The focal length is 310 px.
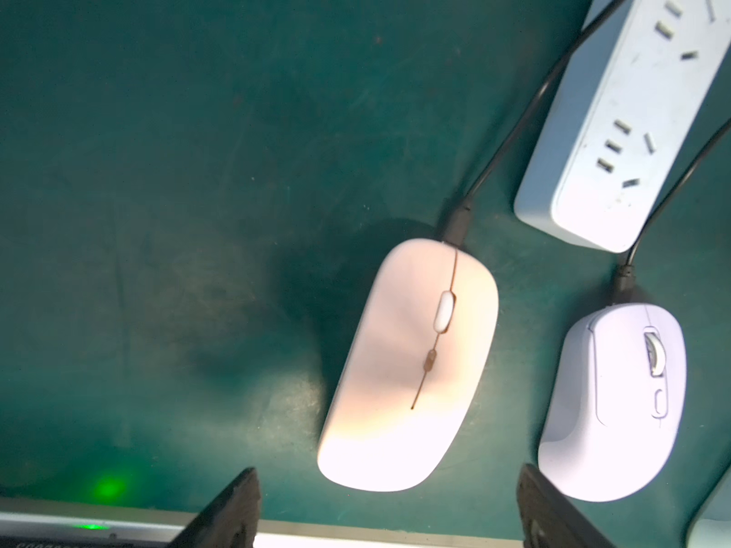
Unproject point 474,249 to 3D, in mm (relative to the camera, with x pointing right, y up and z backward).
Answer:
(49, 10, -135)

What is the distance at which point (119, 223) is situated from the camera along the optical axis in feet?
0.374

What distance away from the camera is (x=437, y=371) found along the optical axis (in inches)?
4.63

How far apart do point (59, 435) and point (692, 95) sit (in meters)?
0.267

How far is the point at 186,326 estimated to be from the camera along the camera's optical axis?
12.4 cm

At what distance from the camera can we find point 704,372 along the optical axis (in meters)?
0.170

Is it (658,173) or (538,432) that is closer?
(658,173)

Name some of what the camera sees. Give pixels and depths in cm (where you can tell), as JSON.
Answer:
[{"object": "peach mouse", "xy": [411, 370], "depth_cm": 11.7}, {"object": "white power strip", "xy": [619, 118], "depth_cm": 10.4}, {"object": "black cable", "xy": [511, 142]}, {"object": "lilac mouse", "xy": [614, 403], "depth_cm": 12.8}]

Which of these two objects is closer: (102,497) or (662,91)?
(662,91)

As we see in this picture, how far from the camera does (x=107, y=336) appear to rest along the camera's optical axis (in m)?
0.121

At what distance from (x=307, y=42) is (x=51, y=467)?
0.183 m

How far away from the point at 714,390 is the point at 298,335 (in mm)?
257

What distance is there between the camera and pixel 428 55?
0.119m

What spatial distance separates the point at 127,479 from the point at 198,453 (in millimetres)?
30

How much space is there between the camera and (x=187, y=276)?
0.121m

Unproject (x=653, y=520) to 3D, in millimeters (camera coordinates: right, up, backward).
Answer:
(205, -164, -190)

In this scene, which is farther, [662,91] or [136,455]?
[136,455]

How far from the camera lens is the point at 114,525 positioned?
0.131 m
